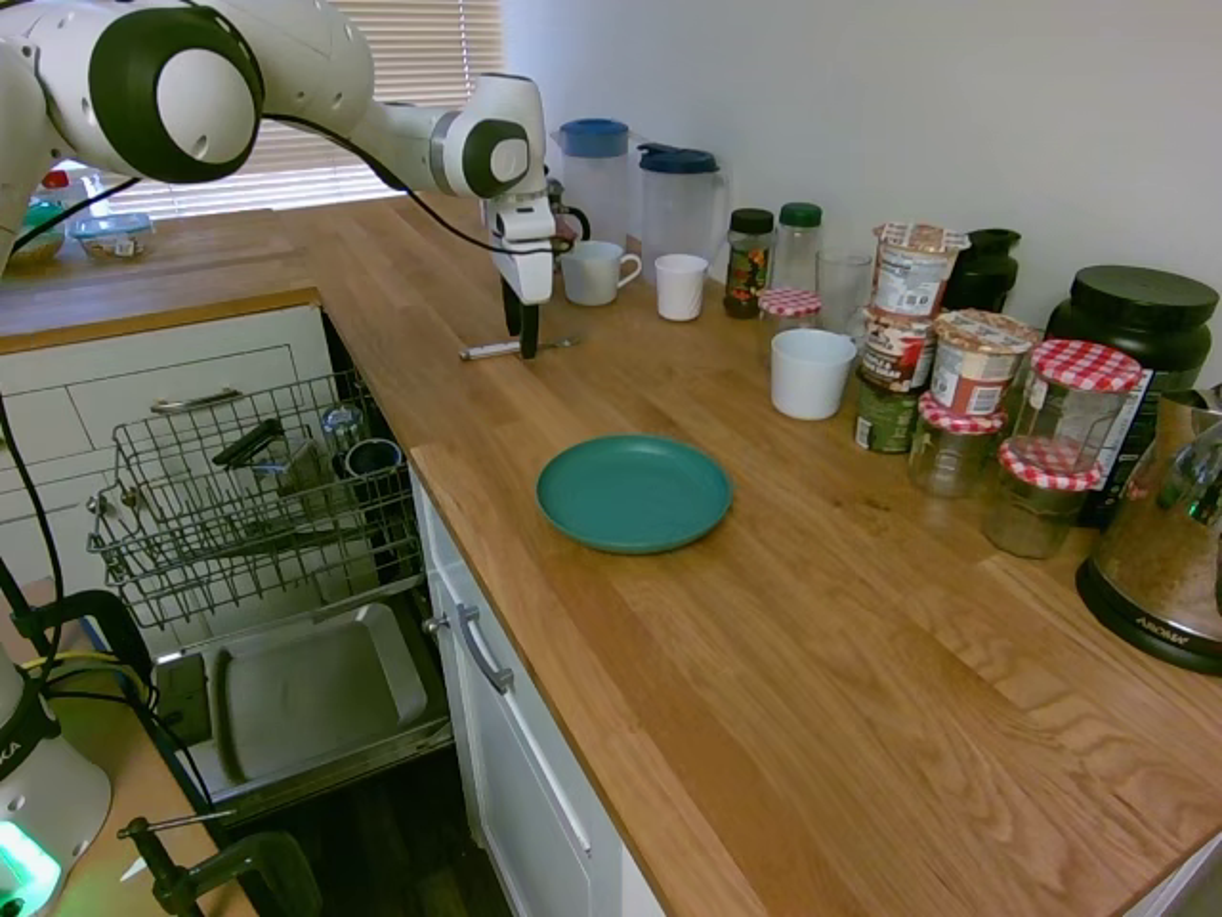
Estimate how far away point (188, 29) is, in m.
0.457
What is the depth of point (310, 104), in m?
0.610
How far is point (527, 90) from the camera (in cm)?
86.0
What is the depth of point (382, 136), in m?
0.830
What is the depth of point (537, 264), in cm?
90.7
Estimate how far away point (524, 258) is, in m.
0.900
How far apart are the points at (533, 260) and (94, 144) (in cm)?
49.2
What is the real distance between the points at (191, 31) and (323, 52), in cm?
14.6
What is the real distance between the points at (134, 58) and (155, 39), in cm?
1.8
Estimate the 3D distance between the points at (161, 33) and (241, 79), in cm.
5.1
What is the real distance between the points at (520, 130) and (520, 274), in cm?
16.2
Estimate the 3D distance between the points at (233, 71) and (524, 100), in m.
0.437
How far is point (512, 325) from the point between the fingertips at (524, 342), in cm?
4.3
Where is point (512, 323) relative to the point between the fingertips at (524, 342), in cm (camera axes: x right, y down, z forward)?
-2.0, -3.2, 2.3
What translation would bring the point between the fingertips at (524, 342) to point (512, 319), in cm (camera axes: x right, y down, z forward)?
-1.9, -3.7, 1.9
